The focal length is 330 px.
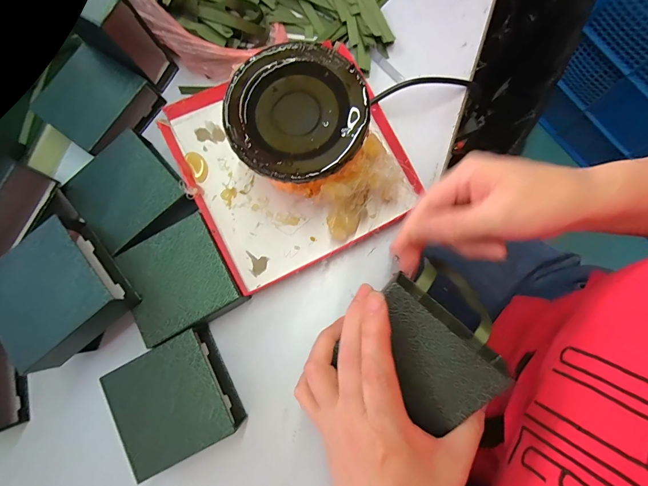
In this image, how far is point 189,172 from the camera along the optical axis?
0.32m

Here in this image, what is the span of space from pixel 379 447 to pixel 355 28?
0.38m

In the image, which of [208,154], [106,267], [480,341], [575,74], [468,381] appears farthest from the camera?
[575,74]

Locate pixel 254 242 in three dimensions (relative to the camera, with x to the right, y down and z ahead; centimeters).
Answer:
(-6.8, 0.0, 32.0)

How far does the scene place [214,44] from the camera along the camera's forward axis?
0.34 m

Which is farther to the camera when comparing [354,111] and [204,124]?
[204,124]

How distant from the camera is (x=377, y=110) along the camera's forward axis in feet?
1.07

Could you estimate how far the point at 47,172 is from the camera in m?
0.36

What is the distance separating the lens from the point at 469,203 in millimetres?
237

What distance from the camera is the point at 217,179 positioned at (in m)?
0.33

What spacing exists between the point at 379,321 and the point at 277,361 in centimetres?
15.6

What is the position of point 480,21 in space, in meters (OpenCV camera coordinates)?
(0.169, -0.239, 0.353)

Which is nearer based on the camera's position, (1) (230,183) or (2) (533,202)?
(2) (533,202)

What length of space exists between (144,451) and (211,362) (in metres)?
0.08

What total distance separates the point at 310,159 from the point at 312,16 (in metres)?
0.22

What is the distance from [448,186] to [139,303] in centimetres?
27.7

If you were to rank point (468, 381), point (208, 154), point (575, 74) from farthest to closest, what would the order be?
1. point (575, 74)
2. point (208, 154)
3. point (468, 381)

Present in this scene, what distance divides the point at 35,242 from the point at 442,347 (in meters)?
0.32

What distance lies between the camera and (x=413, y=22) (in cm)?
36.0

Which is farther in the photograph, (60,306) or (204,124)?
(204,124)

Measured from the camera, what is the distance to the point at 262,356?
31.2 cm

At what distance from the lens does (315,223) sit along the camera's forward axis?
32.2cm

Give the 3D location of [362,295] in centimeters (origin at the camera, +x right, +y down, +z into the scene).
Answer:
(2.7, 3.6, 22.6)
